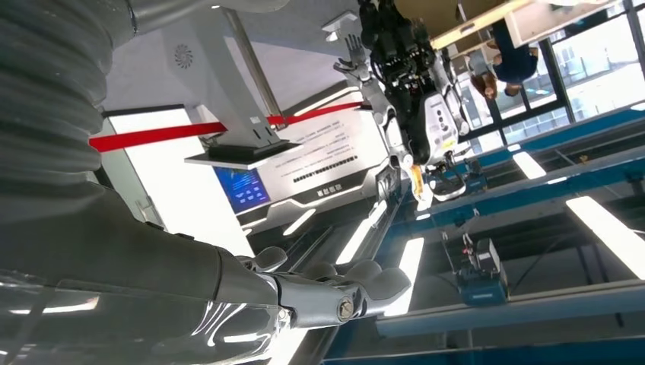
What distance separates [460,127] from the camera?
2068mm

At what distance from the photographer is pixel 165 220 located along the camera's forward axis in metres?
3.039

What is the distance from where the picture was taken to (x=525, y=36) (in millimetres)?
2404

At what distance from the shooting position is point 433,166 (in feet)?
6.808

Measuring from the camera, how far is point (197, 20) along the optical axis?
1.340 m
